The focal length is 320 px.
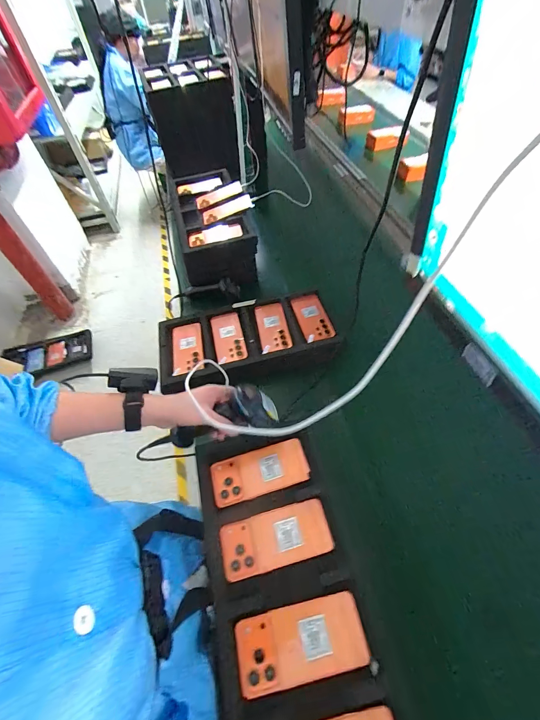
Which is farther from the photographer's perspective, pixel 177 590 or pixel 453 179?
pixel 177 590

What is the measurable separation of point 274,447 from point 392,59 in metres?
2.538

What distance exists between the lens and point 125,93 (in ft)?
6.764

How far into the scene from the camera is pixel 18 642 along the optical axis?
21.6cm

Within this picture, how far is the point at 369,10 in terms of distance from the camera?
1.447 feet

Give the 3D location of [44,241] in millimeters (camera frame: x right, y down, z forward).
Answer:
(-1498, -786, 2105)

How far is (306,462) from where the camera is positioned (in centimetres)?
54.0

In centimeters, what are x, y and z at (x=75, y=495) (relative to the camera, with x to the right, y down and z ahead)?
(-19.2, 13.3, 31.4)

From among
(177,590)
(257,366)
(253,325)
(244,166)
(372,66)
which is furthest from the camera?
(372,66)

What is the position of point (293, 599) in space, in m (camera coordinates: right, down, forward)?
(0.033, 0.332, 0.440)

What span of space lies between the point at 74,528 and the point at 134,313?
78.12 inches

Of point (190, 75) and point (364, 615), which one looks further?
point (190, 75)

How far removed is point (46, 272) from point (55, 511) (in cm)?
201.5

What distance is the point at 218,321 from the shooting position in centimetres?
89.0

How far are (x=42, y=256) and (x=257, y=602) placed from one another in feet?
6.835

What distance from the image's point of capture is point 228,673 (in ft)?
1.310

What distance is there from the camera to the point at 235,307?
0.912 metres

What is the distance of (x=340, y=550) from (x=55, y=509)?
0.374m

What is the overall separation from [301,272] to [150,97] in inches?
44.09

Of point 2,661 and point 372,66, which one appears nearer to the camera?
point 2,661

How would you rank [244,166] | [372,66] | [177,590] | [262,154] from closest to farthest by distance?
[177,590] < [262,154] < [244,166] < [372,66]

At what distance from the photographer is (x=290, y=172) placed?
1167 mm

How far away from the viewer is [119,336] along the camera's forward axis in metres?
1.980
